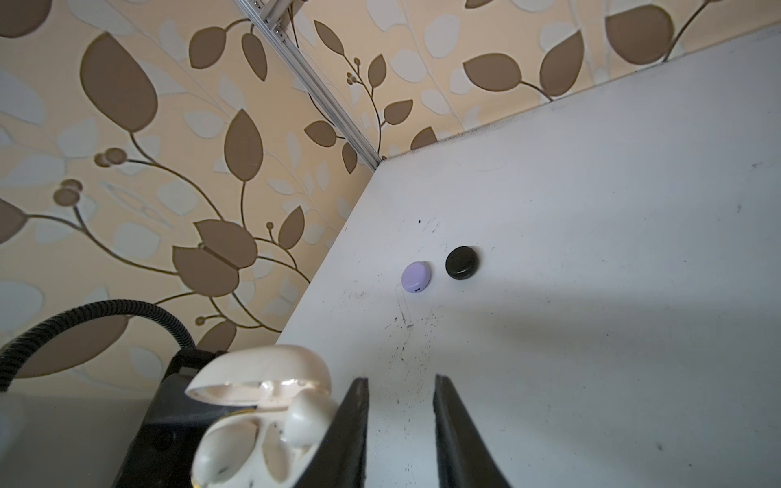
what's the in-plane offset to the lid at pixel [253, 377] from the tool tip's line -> left by 4.9 cm / up by 0.6 cm
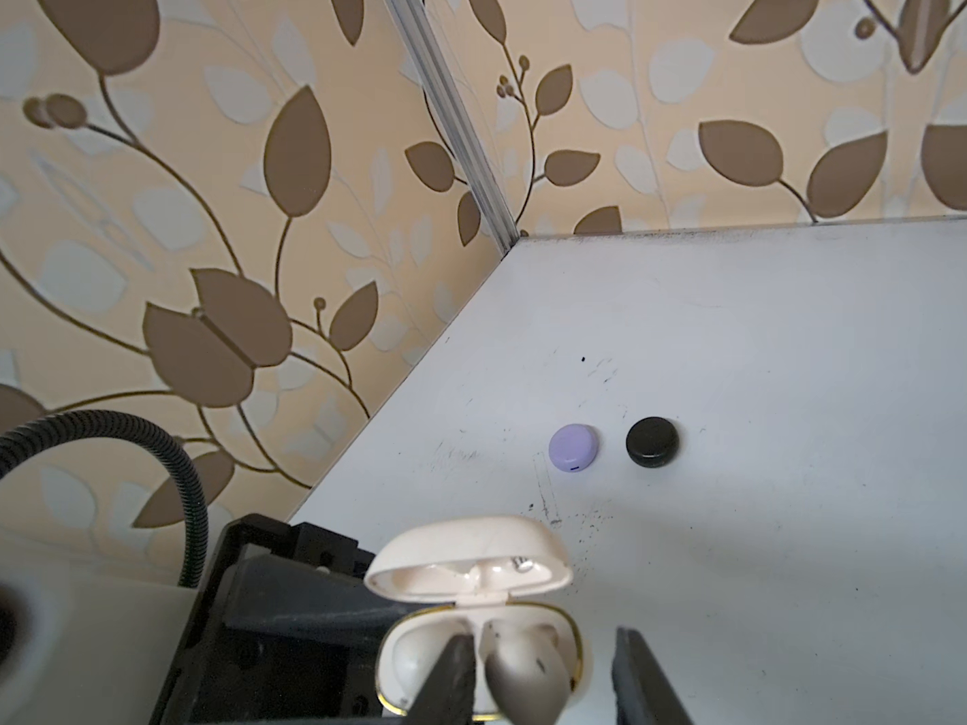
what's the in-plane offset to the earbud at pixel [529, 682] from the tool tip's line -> left by 0.2 cm / down by 0.6 cm
